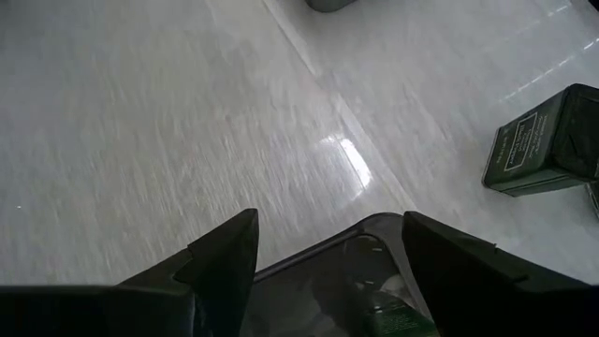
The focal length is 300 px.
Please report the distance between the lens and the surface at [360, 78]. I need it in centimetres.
Estimated at 28.5 centimetres.
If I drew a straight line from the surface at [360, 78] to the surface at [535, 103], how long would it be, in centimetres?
I get 15.7 centimetres.
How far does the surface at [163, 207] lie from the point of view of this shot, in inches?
Close to 10.8 inches.
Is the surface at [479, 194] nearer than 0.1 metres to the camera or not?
No
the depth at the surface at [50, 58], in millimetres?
I'd estimate 317 millimetres.
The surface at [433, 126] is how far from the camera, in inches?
I'd say 10.6 inches.
